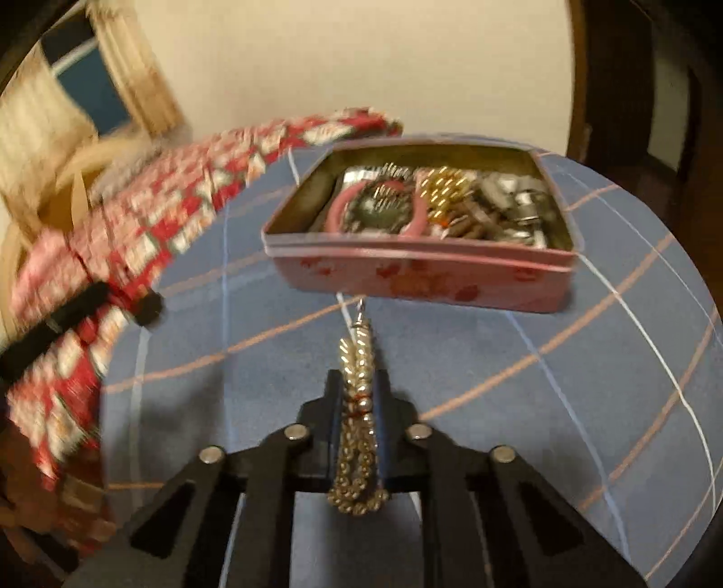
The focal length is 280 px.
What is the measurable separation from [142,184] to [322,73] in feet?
3.633

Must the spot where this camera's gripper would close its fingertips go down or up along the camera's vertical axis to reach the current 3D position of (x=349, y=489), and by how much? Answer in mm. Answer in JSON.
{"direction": "down", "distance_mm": 41}

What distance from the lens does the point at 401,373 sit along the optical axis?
145 mm

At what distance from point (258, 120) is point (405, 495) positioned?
2.236m

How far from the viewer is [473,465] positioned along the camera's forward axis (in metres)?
0.064

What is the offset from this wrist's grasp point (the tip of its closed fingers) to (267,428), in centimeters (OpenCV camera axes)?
(-5.0, 3.1, 1.2)

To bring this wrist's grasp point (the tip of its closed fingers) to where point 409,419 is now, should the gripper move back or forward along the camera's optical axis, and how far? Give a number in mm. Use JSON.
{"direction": "back", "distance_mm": 42}

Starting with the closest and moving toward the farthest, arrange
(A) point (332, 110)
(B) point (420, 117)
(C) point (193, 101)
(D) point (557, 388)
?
(D) point (557, 388) < (B) point (420, 117) < (A) point (332, 110) < (C) point (193, 101)

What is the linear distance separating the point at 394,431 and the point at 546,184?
0.653 feet

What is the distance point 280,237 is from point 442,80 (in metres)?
1.319

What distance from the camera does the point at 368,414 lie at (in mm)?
112

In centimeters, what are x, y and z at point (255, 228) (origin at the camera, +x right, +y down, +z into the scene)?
(-9.9, -8.1, 25.9)

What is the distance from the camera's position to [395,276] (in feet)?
0.522

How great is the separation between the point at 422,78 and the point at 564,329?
4.493 ft

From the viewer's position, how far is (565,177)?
20.6 cm

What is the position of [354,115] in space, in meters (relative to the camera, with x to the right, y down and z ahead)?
(0.003, -0.415, 0.491)

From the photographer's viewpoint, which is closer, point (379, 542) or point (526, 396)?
point (379, 542)

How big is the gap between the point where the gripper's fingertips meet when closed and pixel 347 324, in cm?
5.1

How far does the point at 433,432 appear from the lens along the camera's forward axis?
0.257 feet

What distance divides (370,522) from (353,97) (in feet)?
5.442

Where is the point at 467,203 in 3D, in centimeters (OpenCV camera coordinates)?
(7.8, -7.2, 16.7)

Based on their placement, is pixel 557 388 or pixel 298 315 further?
pixel 298 315

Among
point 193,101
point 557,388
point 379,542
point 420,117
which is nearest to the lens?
point 379,542

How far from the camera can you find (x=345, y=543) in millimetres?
96

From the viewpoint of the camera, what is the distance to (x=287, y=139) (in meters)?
0.416

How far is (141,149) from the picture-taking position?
1.158m
